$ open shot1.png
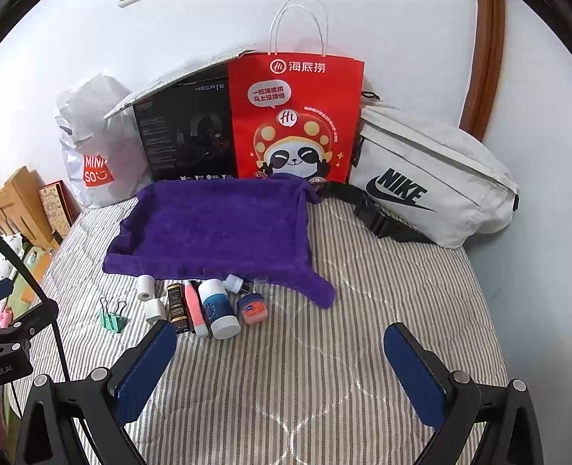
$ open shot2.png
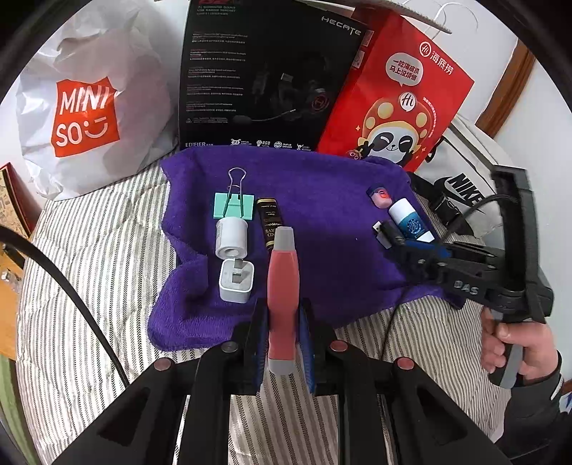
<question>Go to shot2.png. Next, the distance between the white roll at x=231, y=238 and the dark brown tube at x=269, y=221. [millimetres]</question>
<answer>53 mm.</answer>
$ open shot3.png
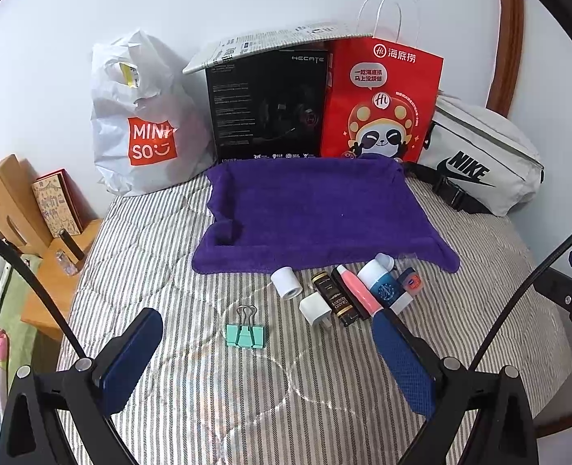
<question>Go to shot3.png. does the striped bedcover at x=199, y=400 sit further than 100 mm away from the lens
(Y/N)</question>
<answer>Y.</answer>
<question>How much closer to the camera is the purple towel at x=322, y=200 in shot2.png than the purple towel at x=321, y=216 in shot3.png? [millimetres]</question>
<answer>118 mm.</answer>
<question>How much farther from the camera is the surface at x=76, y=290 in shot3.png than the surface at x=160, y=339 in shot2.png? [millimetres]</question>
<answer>141 mm.</answer>
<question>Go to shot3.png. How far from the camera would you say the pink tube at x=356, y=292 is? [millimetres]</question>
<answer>289 mm.</answer>
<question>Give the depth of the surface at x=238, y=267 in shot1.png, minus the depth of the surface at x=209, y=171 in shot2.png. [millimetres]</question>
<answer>85 mm.</answer>
